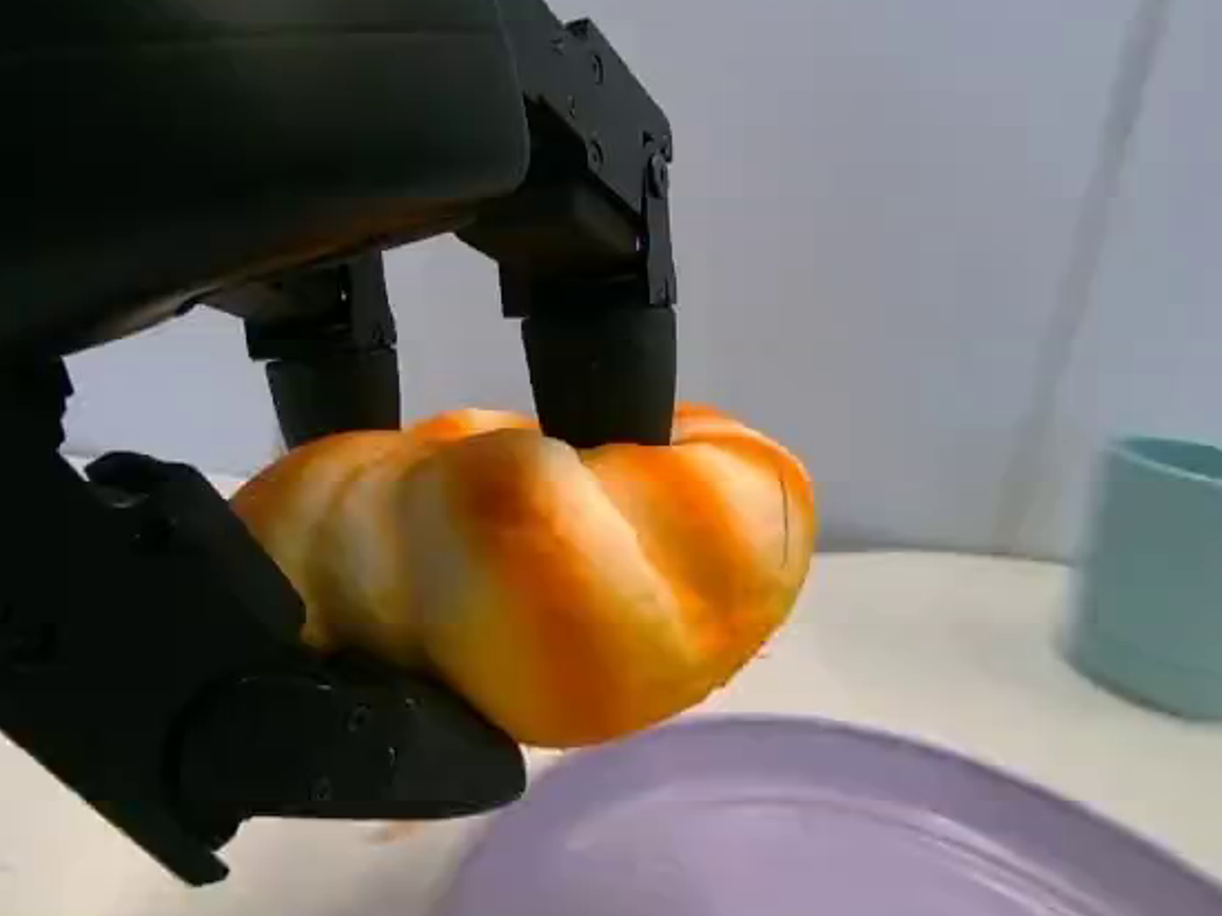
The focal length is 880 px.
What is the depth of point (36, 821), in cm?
21.7
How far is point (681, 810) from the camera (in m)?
0.233
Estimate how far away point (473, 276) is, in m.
0.401
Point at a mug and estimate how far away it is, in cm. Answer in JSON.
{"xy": [1154, 633], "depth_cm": 31.0}
